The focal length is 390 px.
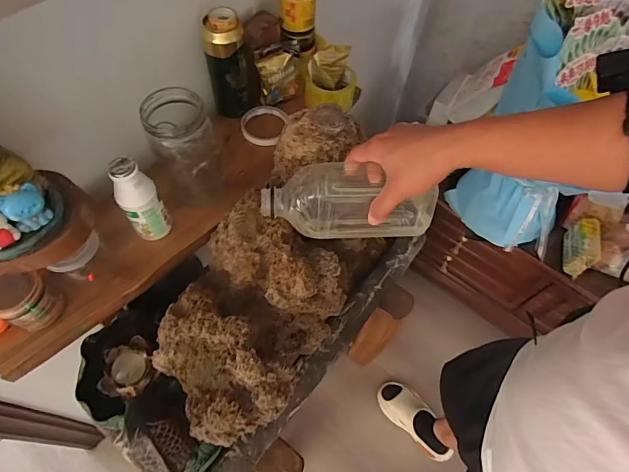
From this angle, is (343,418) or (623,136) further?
(343,418)

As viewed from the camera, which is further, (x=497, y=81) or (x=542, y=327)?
(x=542, y=327)

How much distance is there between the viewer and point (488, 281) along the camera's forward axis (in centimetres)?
122.3

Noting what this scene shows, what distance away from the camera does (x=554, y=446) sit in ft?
0.886

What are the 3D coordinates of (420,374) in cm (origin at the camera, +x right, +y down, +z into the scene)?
(35.7, 46.8, 131.8)

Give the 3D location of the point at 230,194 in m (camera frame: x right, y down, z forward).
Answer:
(-0.137, -0.067, 0.639)

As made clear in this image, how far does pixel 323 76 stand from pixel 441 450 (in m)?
1.101

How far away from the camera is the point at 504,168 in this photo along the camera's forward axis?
38.9cm

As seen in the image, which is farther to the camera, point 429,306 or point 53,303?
point 429,306

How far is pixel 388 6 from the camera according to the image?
4.100ft

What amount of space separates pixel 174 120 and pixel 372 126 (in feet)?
4.084

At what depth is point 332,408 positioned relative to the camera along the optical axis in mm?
1272

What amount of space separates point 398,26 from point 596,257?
3.063 ft

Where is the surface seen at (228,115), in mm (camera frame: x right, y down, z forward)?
(-159, -221, 717)

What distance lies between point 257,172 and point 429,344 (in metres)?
1.005

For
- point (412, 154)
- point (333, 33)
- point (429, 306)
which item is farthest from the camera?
point (429, 306)

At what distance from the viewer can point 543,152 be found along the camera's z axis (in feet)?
1.191

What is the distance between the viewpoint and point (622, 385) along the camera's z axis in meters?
0.240

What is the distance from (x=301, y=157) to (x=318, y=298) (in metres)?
0.213

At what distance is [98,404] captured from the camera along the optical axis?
61.0 cm

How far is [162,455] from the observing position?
48.1 cm

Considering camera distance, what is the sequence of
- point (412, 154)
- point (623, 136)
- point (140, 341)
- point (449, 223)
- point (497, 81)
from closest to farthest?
point (623, 136)
point (412, 154)
point (140, 341)
point (497, 81)
point (449, 223)

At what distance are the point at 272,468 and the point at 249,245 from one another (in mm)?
487
